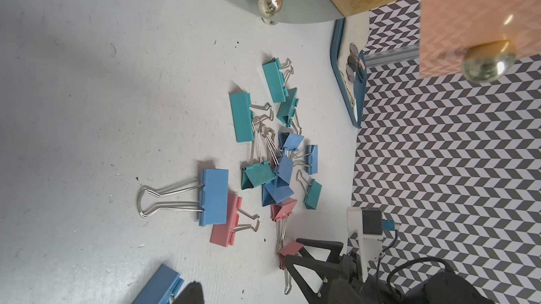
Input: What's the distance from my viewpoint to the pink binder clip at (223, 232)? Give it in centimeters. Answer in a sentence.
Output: The pink binder clip at (223, 232) appears at a camera distance of 23.1 cm.
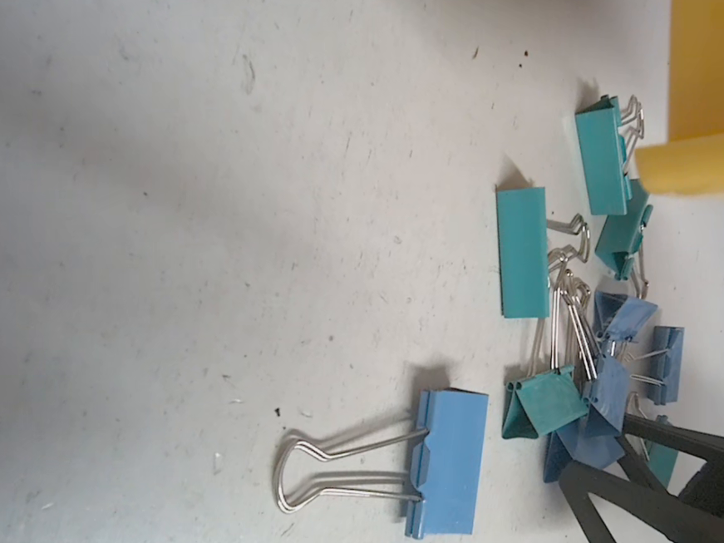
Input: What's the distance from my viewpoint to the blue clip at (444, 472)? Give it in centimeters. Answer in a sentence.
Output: The blue clip at (444, 472) appears at a camera distance of 20.9 cm.
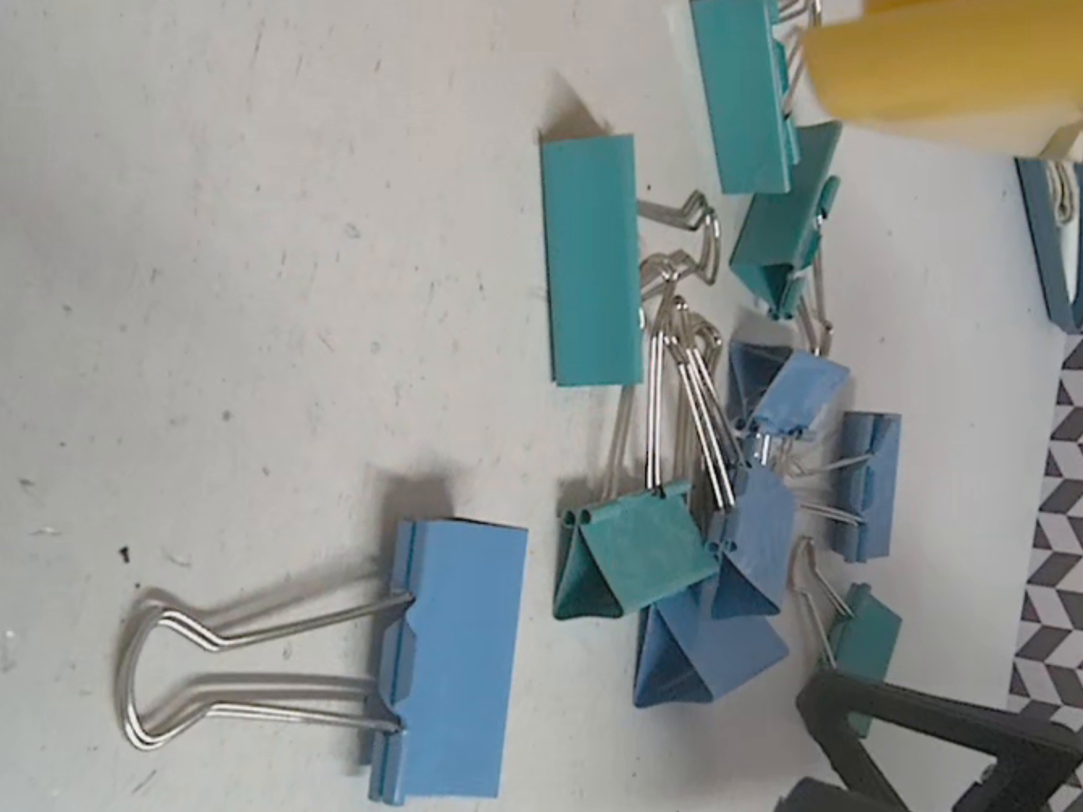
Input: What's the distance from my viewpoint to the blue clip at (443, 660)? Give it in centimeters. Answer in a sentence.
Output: The blue clip at (443, 660) appears at a camera distance of 21.1 cm.
